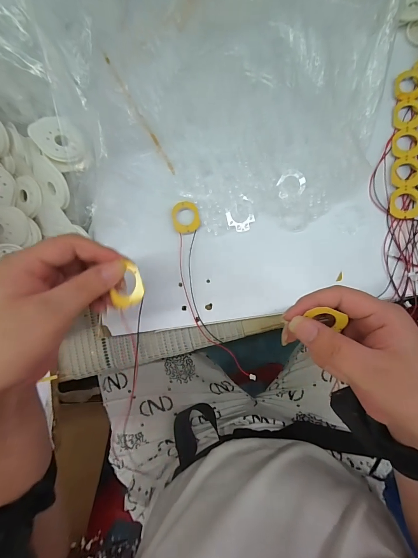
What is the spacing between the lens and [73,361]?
364 millimetres

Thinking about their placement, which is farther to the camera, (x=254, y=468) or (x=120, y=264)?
(x=254, y=468)

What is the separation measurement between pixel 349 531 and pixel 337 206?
13.25 inches

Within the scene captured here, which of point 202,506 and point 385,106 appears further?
point 385,106

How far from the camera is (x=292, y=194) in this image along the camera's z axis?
0.33 m

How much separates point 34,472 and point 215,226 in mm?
287

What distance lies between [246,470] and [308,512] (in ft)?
0.25

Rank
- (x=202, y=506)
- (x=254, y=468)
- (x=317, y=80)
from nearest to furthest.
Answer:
(x=317, y=80) < (x=202, y=506) < (x=254, y=468)

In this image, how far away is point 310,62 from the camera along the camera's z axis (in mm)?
268

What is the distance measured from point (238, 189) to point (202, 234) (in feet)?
0.22

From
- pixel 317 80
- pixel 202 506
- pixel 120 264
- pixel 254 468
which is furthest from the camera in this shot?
pixel 254 468

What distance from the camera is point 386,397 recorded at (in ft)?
0.67

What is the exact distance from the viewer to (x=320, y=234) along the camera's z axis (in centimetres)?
33.5

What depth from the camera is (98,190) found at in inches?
13.38

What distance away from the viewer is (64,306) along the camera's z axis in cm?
20.9

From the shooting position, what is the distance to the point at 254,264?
0.34m

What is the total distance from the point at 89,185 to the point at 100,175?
0.67 inches

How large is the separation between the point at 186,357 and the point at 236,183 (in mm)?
352

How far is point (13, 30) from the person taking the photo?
30.0cm

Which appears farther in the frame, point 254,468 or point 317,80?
point 254,468

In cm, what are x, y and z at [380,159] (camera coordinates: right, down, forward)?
(21.0, -14.6, 34.1)

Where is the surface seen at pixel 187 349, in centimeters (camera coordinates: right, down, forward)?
(-2.5, 8.7, 35.8)

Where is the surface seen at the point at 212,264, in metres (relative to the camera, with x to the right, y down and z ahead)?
(0.006, -0.018, 0.343)
